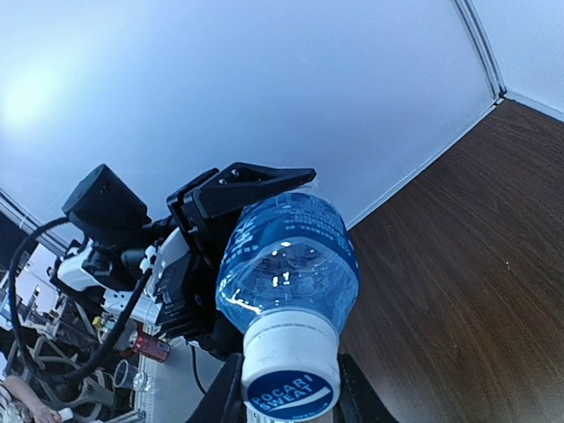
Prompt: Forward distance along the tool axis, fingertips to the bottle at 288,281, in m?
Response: 0.026 m

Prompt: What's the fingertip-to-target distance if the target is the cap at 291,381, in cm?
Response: 1.8 cm

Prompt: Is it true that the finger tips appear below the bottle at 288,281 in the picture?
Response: yes

